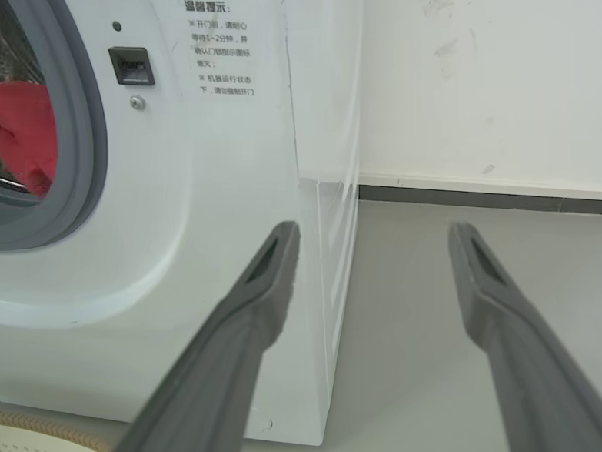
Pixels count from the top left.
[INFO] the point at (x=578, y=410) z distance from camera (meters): 0.055
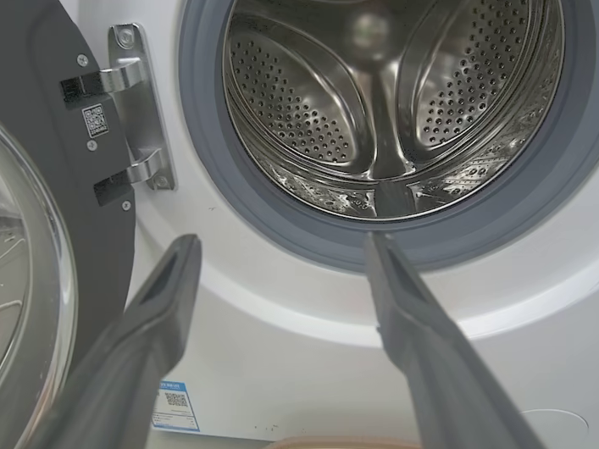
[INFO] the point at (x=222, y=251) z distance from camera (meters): 0.424
